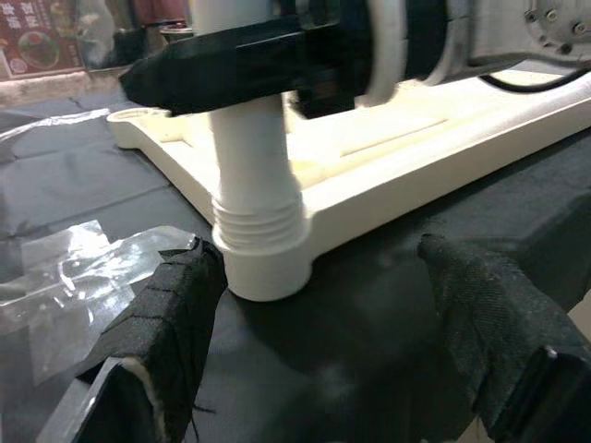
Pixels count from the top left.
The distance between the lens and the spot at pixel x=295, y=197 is 7 inches.
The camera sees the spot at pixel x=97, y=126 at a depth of 22 inches.
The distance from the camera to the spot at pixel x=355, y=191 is 9 inches.
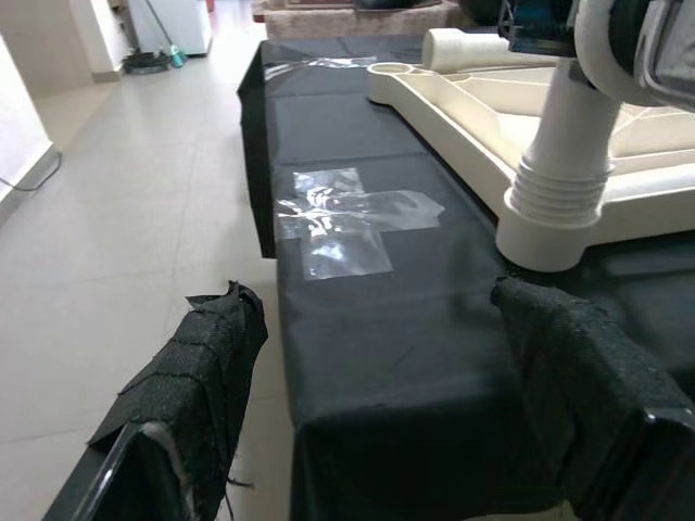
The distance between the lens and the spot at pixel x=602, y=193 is 9 inches.
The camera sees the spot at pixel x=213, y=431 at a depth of 3 inches.
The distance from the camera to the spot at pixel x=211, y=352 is 3 inches.
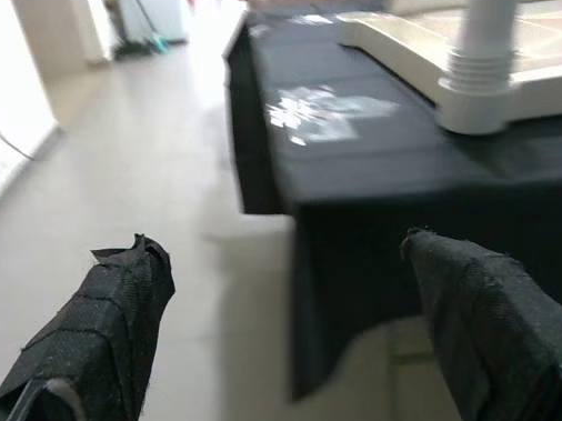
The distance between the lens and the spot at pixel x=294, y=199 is 12 inches.
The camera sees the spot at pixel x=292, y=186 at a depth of 13 inches.
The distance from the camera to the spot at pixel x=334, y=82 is 20 inches.
